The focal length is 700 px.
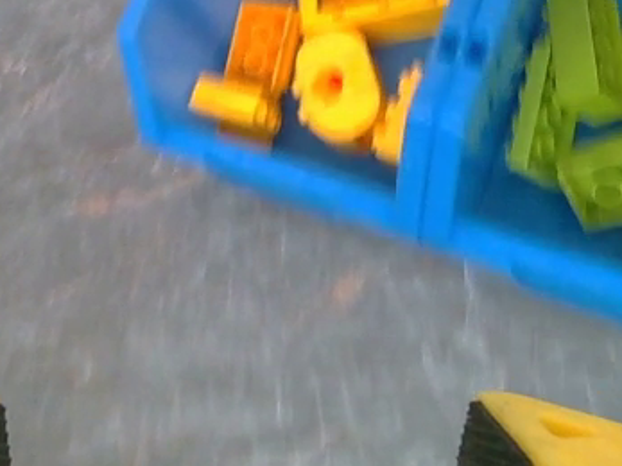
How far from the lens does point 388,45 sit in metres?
0.391

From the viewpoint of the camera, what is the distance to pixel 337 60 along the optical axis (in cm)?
36.3

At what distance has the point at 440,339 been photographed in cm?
35.9

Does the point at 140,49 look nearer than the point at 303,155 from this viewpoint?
Yes

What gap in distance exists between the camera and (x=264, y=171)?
339 mm

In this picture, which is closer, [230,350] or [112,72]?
[230,350]

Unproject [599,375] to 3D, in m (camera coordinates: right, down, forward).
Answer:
(0.129, 0.063, 0.339)

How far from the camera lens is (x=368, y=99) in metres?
0.355

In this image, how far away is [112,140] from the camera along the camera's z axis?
43.0 cm

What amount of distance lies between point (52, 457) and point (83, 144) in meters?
0.188

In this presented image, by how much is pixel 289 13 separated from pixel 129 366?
21.6cm

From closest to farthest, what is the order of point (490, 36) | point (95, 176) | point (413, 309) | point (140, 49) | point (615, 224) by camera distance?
point (490, 36) → point (140, 49) → point (615, 224) → point (413, 309) → point (95, 176)

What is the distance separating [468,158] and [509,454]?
216 millimetres

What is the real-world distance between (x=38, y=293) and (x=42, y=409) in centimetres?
6.8

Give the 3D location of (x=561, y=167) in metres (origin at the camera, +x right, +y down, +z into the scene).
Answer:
(0.113, -0.030, 0.329)

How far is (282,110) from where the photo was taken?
0.397 m

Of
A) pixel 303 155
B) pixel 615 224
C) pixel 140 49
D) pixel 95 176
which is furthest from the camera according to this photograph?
pixel 95 176

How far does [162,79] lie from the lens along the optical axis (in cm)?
33.8

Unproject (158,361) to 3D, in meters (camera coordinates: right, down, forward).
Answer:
(-0.085, 0.071, 0.392)

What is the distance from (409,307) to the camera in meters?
0.365

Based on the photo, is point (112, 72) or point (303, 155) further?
point (112, 72)

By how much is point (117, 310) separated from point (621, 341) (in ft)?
0.853

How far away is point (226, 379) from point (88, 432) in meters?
0.087
